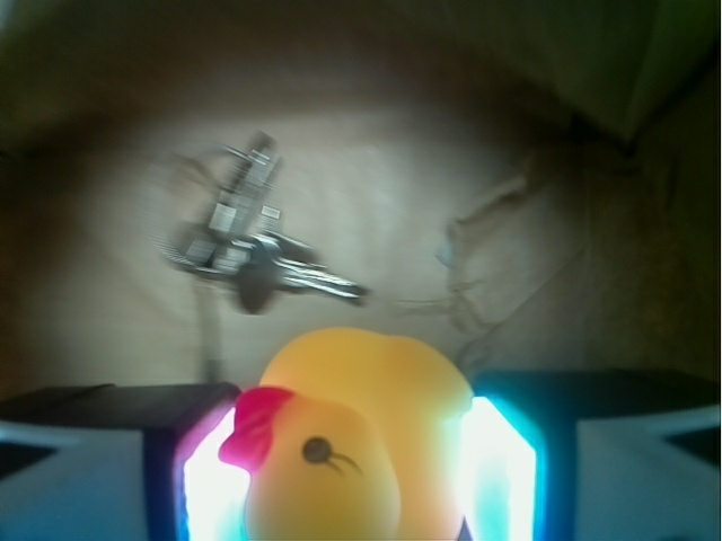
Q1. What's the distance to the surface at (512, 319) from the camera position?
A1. 143 millimeters

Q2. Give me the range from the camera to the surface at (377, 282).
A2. 148 millimeters

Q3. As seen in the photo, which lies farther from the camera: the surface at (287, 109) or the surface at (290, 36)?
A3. the surface at (287, 109)

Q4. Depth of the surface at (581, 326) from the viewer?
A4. 139 millimeters

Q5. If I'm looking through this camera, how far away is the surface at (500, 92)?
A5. 131 millimeters

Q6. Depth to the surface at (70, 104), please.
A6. 136 millimeters

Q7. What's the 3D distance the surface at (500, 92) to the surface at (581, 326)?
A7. 93 millimeters

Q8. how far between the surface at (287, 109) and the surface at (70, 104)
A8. 86 millimeters

